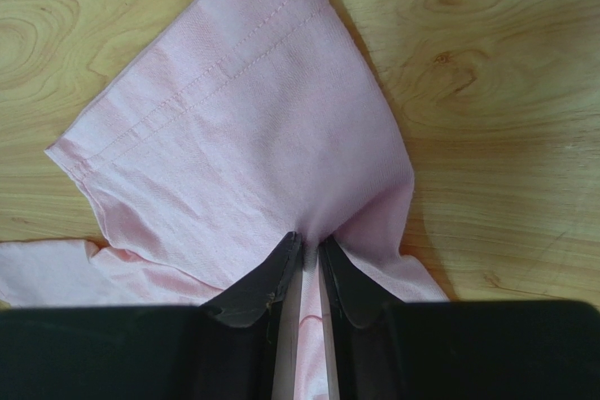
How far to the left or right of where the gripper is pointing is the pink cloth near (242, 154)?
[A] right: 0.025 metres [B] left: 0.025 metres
B
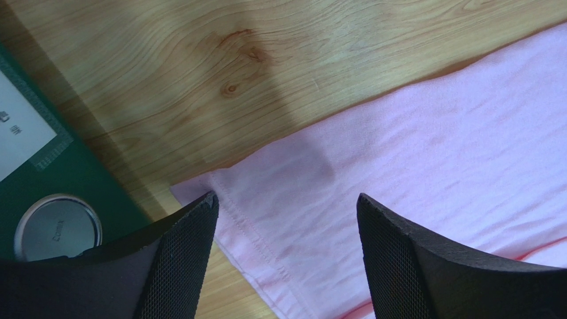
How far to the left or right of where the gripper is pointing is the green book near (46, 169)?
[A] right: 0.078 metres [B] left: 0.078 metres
B
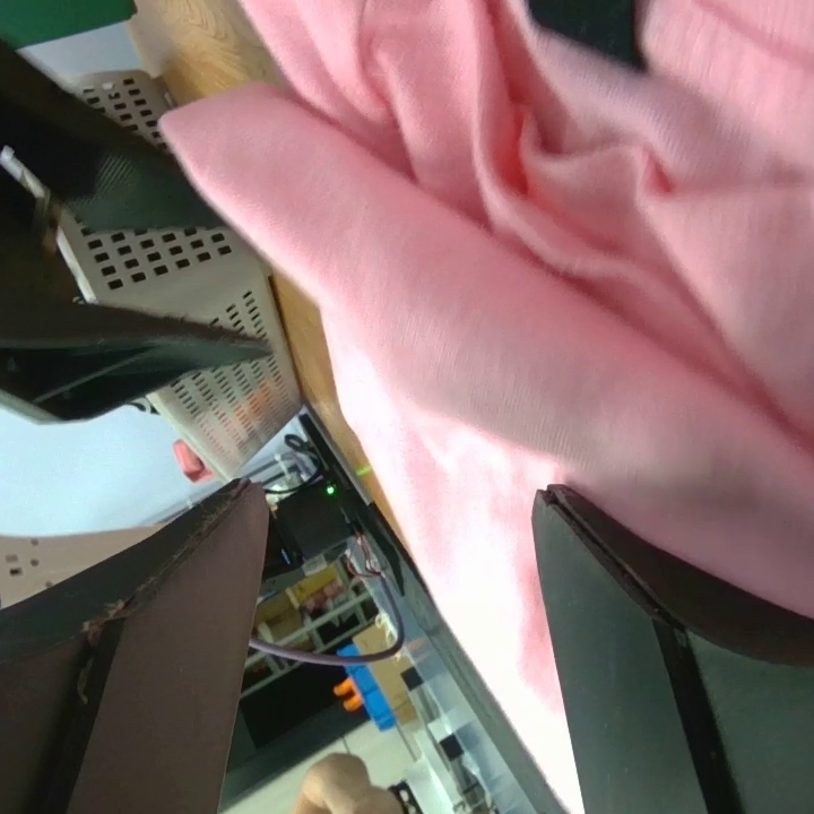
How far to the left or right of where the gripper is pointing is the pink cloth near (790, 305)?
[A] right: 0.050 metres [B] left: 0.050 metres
A
